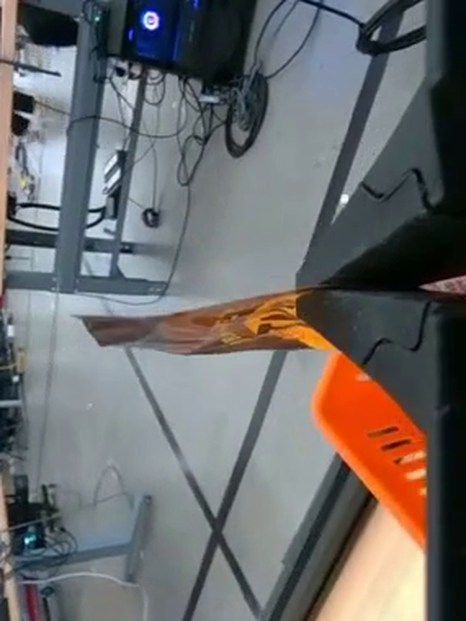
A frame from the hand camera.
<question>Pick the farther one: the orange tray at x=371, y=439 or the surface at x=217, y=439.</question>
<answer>The surface at x=217, y=439</answer>
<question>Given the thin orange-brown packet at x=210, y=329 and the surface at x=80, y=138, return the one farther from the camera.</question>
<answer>The surface at x=80, y=138</answer>
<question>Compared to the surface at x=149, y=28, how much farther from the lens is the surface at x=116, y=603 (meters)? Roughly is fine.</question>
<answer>About 1.3 m</answer>
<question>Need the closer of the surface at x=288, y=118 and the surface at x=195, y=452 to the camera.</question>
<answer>The surface at x=288, y=118</answer>
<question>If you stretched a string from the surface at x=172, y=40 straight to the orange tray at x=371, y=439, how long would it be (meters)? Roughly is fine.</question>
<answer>About 2.1 m</answer>
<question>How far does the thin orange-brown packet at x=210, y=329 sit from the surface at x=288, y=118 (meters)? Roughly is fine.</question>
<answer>About 1.8 m</answer>
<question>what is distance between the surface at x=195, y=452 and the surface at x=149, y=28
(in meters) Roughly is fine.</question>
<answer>About 1.7 m</answer>
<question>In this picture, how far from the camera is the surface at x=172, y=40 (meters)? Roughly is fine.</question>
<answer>About 2.0 m</answer>
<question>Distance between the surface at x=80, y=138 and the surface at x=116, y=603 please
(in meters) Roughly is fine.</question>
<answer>About 2.8 m</answer>
